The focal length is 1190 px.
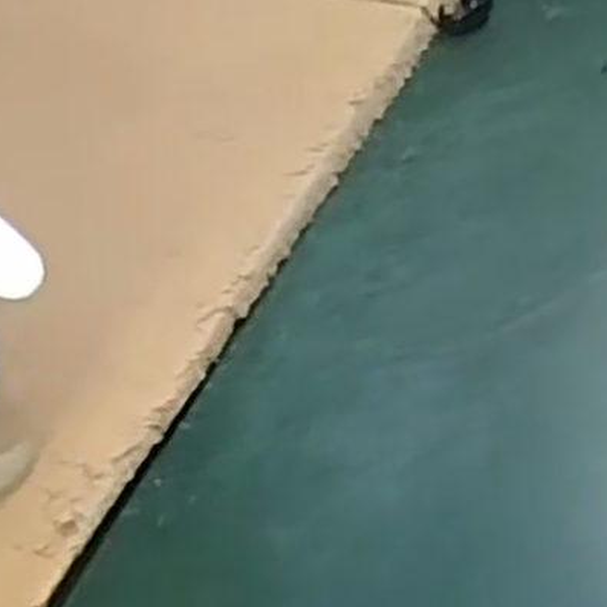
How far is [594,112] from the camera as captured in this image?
2.409 feet

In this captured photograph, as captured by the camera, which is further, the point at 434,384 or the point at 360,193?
the point at 360,193

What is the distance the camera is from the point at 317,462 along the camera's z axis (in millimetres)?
558

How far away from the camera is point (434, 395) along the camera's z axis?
0.582m

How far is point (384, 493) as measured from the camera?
0.544 meters

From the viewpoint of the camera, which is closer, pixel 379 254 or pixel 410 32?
pixel 379 254

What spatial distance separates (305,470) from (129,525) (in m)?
0.082

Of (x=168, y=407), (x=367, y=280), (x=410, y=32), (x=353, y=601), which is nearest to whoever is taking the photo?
(x=353, y=601)

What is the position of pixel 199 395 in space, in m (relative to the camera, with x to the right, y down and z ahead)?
(-0.050, 0.045, 0.588)

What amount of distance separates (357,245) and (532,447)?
16.4cm

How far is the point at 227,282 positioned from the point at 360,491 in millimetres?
140

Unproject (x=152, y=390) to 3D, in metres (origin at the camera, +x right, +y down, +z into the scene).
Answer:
(-0.071, 0.041, 0.571)

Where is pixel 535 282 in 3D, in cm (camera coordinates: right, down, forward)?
(12.3, -1.1, 62.3)

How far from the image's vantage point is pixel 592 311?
0.602 metres

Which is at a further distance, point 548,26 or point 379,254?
point 548,26

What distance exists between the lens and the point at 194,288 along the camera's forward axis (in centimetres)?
62.3

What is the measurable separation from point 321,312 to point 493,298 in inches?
3.55

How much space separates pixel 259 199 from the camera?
676mm

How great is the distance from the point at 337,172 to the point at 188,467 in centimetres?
22.1

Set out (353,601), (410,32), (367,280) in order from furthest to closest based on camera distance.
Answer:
1. (410,32)
2. (367,280)
3. (353,601)

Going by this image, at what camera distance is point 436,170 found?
70.0cm

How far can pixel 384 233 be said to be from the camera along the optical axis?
0.663 metres

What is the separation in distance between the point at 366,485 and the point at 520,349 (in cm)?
11.0
